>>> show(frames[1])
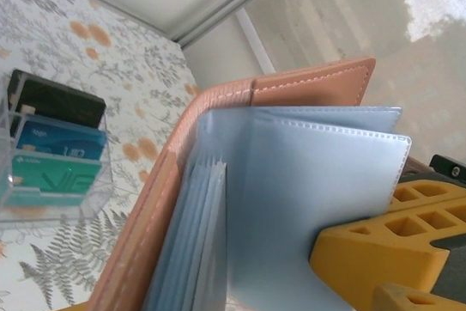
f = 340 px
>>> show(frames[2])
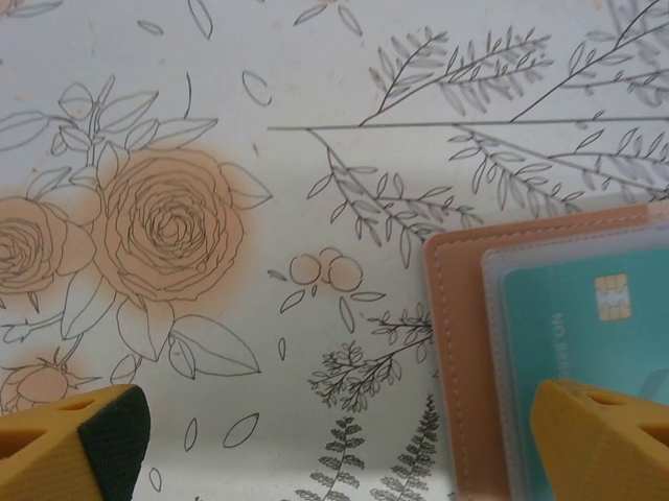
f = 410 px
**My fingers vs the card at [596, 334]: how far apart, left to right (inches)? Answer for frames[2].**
right by 2.5

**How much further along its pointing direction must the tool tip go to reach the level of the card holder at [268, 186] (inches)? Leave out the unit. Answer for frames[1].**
0.9

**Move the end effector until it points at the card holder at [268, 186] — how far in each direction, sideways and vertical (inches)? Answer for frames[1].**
right by 0.1, up by 0.9

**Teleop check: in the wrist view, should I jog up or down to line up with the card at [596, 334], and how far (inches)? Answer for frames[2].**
up by 0.4

